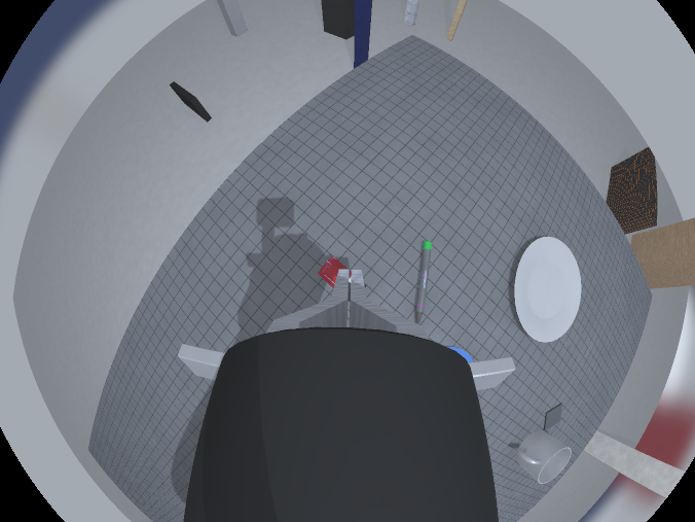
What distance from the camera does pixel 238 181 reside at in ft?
1.222

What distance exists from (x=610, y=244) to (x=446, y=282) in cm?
48.9

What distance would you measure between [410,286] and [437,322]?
2.72 inches

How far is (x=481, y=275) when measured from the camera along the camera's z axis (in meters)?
0.347

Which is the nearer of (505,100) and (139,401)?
(139,401)

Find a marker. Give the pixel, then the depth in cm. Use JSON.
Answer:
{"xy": [423, 280], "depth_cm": 33.7}

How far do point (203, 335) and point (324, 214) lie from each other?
281 millimetres

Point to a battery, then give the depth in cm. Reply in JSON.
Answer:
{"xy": [332, 271], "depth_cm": 32.0}

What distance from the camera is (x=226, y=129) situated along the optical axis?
4.388ft

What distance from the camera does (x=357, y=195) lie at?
365 millimetres

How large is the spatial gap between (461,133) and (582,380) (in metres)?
0.591

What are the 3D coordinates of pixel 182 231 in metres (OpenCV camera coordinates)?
(-1.014, -0.176, 1.266)

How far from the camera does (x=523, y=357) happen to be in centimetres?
32.9

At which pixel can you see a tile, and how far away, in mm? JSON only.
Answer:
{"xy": [552, 416], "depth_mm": 305}

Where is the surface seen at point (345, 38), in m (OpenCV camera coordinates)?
(-0.031, -1.787, 1.406)

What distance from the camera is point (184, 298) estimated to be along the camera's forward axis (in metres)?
0.353

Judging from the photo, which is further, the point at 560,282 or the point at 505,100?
the point at 505,100

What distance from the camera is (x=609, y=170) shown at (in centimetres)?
127.1

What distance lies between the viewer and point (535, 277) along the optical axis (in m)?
0.340

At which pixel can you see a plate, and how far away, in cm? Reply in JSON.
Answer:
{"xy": [547, 289], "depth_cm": 33.7}

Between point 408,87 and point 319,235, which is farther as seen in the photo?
point 408,87

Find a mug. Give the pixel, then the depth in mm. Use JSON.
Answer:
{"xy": [541, 452], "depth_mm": 249}
